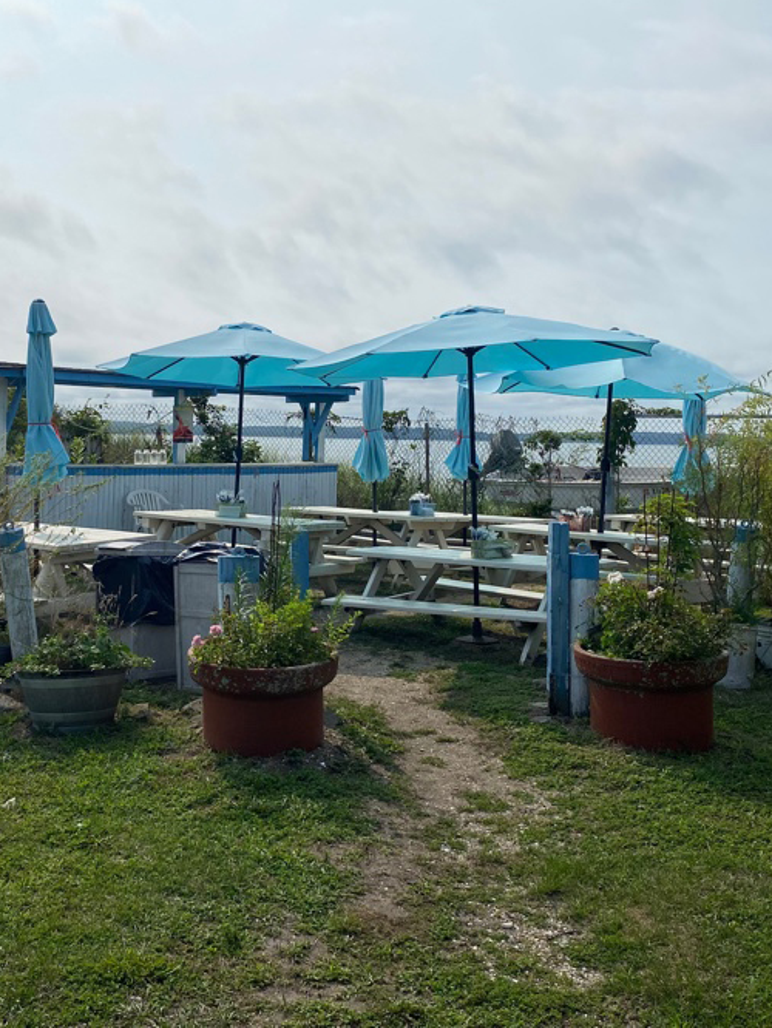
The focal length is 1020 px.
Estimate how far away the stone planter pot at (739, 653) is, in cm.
583.2
